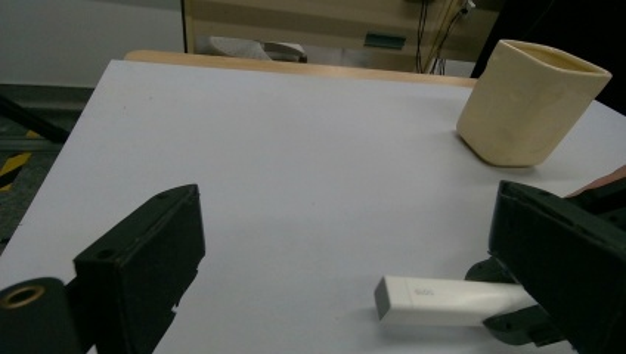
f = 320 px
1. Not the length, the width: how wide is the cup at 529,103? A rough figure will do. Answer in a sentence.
The cup at 529,103 is approximately 98 mm in width.
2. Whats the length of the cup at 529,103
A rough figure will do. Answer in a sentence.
The true length of the cup at 529,103, not its pixel size, is 139 mm.
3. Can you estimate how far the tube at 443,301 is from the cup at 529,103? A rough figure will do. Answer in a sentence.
The Euclidean distance from the cup at 529,103 to the tube at 443,301 measures 223 mm.
